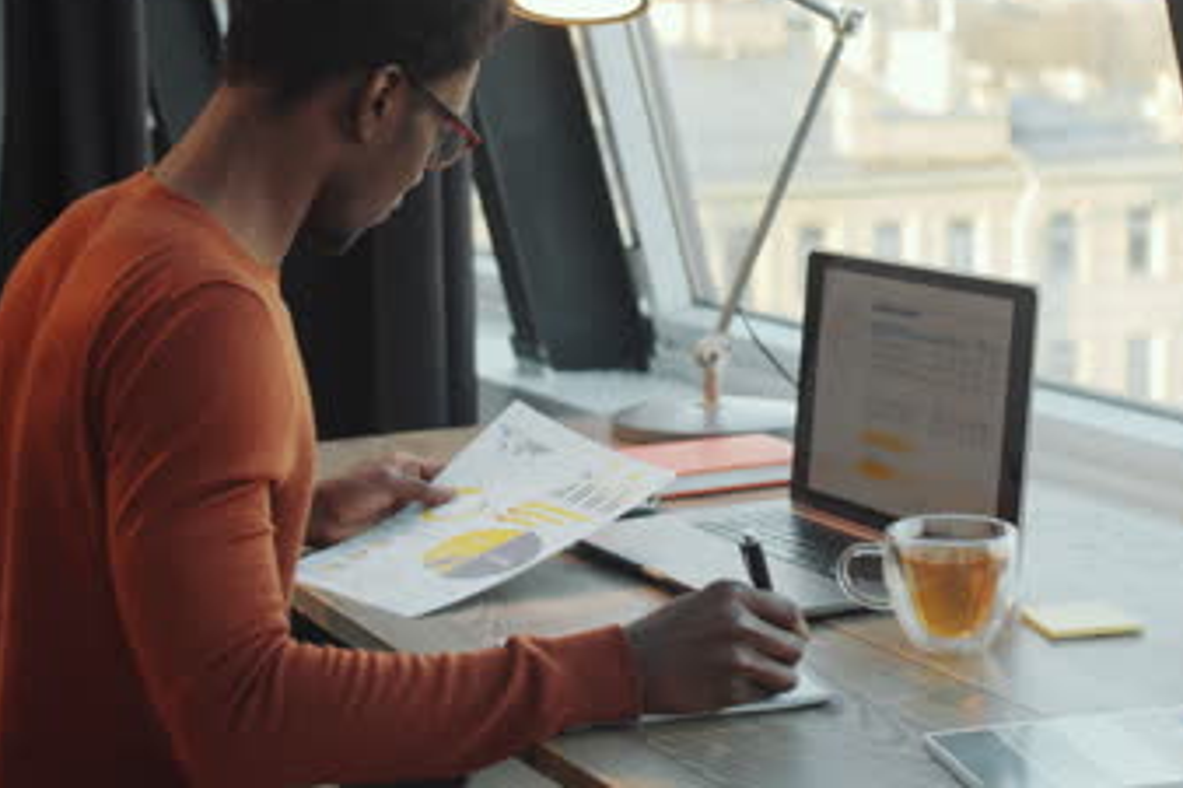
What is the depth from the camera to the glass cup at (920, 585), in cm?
167.3
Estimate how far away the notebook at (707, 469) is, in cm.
238.0
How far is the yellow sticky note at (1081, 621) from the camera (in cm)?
173.3
